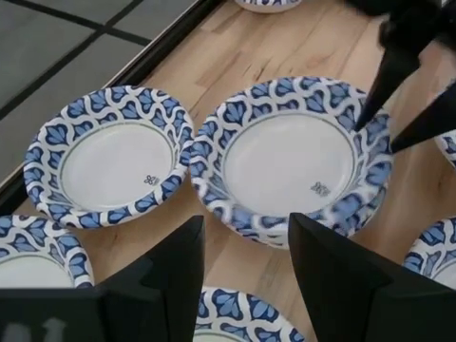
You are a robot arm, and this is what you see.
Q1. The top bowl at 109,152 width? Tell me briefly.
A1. Measured across, the top bowl at 109,152 comes to 18.2 centimeters.

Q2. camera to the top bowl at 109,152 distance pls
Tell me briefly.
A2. The top bowl at 109,152 lies at roughly 37.3 centimeters from the camera.

